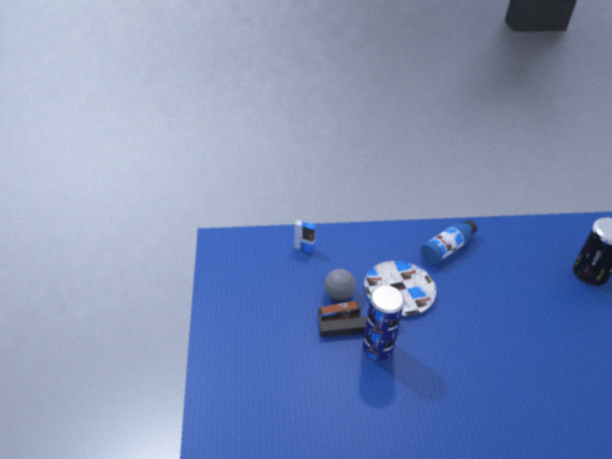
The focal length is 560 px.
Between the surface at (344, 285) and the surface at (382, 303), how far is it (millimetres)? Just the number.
147
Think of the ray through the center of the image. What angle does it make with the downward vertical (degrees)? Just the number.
47
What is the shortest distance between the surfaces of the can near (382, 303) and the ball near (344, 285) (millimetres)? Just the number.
77
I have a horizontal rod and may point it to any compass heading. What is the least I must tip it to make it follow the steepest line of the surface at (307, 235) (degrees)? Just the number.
90
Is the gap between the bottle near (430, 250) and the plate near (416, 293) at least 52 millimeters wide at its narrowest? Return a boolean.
False
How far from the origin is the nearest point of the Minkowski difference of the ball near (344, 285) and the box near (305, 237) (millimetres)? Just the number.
88
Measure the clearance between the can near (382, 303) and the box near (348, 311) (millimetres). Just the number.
45
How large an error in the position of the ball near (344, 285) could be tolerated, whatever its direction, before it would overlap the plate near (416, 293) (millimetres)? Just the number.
23
